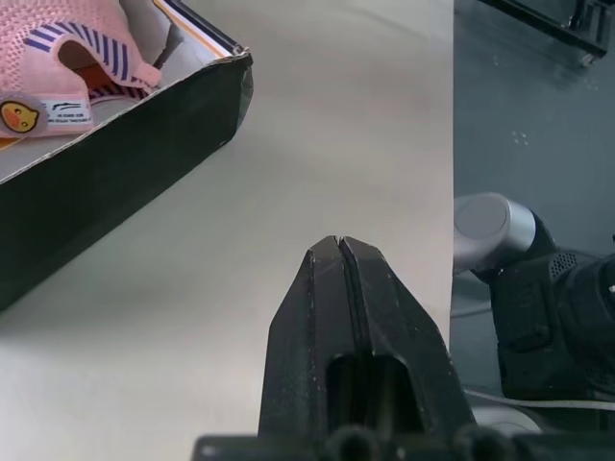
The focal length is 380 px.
Operator: whats closer to the camera the spot at pixel column 124, row 308 or the spot at pixel column 504, row 349
Robot: The spot at pixel column 124, row 308.
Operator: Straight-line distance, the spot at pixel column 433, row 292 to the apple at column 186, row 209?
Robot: Not in view.
Operator: depth of the duck tag
Robot: About 19.1 centimeters.
